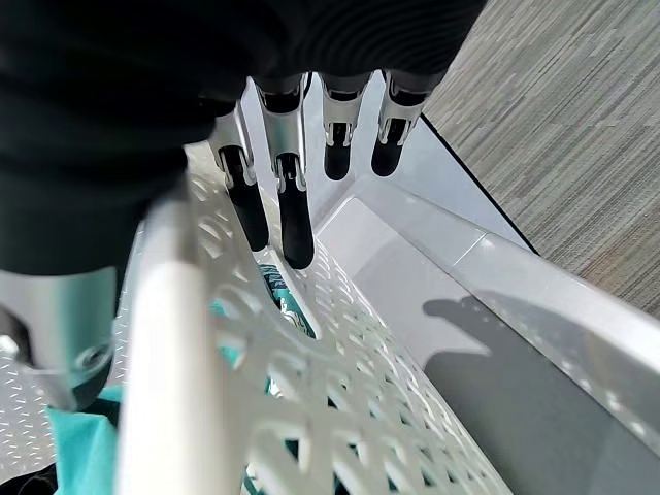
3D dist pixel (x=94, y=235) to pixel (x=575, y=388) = 7.8 inches.
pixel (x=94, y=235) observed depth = 2.4 inches.
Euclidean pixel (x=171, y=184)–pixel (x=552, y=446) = 7.3 inches.
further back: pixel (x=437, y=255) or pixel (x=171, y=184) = Pixel (x=437, y=255).
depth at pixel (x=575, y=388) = 6.0 inches.
